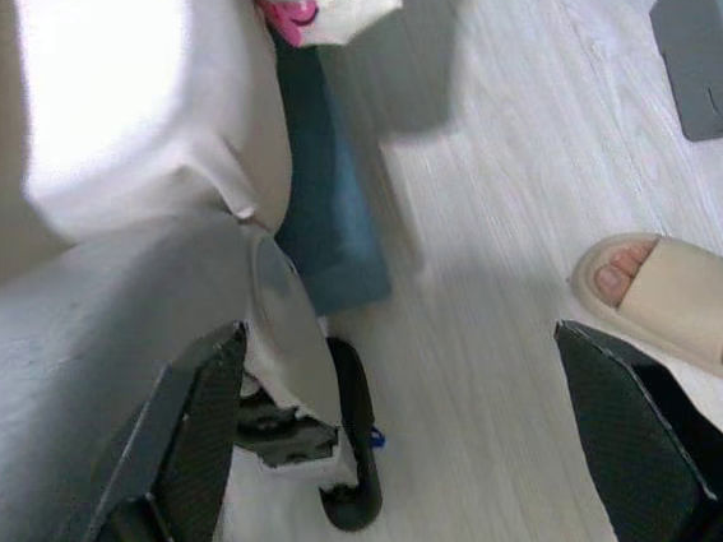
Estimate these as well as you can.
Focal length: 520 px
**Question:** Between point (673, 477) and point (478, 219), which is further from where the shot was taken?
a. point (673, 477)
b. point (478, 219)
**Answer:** b.

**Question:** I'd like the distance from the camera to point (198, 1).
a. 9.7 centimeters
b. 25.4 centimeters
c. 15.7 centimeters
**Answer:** b.

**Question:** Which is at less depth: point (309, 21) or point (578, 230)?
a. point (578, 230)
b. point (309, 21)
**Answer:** b.

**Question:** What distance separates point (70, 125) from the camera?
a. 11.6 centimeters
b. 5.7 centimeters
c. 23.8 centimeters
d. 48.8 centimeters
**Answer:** c.

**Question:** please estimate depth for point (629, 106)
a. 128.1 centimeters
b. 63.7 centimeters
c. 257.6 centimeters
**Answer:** b.

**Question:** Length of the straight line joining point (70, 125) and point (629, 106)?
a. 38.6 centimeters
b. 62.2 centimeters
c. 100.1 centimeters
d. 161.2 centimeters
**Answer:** b.

